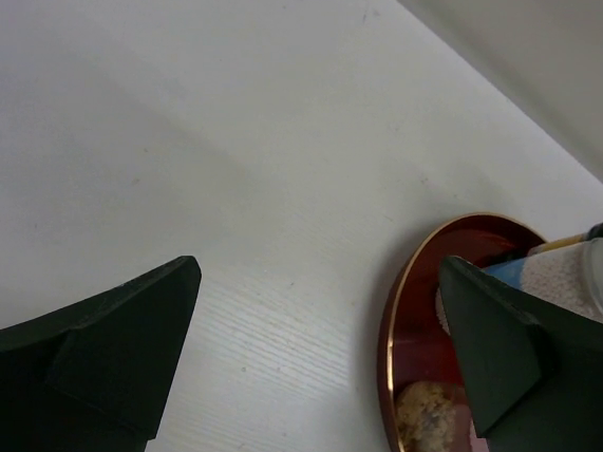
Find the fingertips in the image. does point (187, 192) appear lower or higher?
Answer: higher
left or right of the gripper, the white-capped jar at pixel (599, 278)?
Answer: right
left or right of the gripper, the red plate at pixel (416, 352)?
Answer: right
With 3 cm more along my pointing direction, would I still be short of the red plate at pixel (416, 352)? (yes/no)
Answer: yes
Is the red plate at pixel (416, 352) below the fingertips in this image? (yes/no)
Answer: yes
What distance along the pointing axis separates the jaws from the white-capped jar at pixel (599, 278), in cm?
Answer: 4.6
